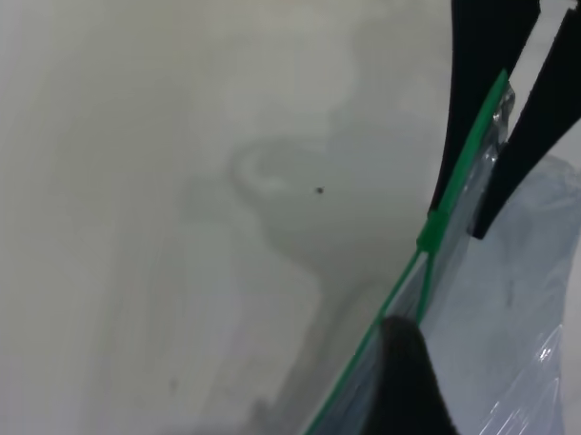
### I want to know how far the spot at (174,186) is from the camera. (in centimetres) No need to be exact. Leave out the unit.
36

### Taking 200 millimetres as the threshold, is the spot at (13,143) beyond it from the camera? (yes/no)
Yes

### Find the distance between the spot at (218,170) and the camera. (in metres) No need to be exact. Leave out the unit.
0.37

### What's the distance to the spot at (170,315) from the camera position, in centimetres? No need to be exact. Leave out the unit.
33

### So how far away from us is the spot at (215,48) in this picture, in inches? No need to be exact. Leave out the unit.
16

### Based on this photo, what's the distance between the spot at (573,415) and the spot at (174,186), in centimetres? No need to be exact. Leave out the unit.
27

